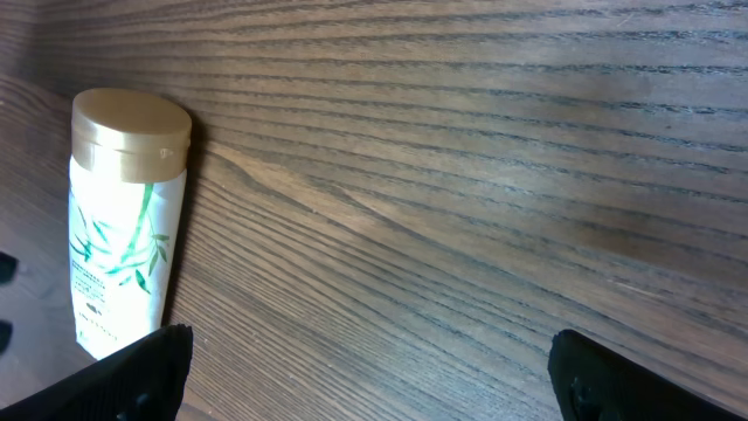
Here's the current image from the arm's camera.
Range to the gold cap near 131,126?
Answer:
17.1 centimeters
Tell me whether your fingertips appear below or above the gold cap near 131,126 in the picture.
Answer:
below
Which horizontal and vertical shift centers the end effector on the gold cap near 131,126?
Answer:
left: 11.0 centimeters, then up: 3.4 centimeters
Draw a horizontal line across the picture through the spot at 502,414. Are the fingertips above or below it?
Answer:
above
